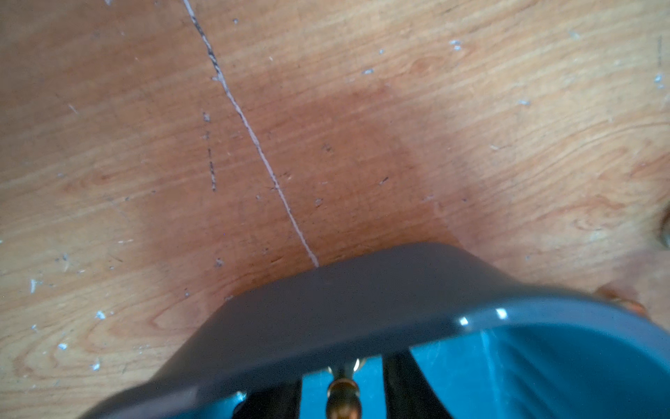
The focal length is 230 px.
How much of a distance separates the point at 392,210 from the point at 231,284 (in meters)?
0.083

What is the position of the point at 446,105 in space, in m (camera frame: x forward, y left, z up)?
(0.098, -0.045, 0.038)

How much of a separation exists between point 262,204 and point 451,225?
0.282 feet

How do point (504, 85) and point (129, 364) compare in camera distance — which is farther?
point (129, 364)

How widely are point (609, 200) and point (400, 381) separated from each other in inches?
4.80

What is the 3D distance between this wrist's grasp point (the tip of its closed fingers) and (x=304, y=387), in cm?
4.7

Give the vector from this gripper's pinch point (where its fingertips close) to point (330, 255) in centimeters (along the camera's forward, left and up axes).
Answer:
(1.4, 0.4, 2.7)

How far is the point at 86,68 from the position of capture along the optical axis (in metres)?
0.095

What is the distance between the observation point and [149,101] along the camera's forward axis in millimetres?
97

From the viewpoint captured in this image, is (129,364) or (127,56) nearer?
(127,56)

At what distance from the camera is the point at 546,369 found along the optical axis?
0.299 ft

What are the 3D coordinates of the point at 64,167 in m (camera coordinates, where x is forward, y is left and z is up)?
(0.102, 0.120, 0.014)

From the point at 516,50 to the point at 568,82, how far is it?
2.6 centimetres

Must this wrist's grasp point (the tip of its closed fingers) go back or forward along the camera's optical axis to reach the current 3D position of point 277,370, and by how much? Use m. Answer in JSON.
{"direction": "back", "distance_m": 0.051}

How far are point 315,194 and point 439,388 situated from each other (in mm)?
112

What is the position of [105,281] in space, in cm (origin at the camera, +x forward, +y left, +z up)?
(11.1, 11.1, -3.5)

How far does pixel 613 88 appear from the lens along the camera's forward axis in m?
0.098

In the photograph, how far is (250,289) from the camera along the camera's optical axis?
0.109m

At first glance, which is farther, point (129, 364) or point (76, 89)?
point (129, 364)

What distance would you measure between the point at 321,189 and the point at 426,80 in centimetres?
6.0

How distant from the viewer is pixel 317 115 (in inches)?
3.88

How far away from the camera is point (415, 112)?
0.099m

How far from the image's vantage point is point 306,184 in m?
0.104

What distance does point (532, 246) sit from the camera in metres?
0.109

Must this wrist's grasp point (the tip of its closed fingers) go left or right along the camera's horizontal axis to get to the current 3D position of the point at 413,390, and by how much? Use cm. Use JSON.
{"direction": "right", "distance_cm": 2.0}
